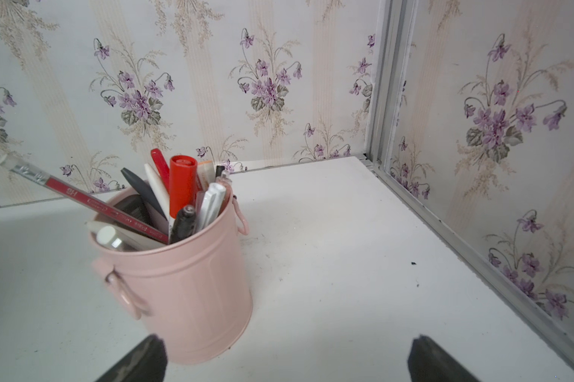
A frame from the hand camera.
Aligning the claw with the red pencil @ (82,200) in the gripper's frame takes 11.8 cm to the left and 2.4 cm up.
Ignoring sideways offset, the pink bucket @ (189,293) is ahead of the fingertips along the approach axis by 6.2 cm.
The along-axis distance from the fingertips to the red pencil @ (82,200) works out to 7.1 cm.
I need to move sideways to line up with the pink bucket @ (189,293), and the move is 6.1 cm to the left.
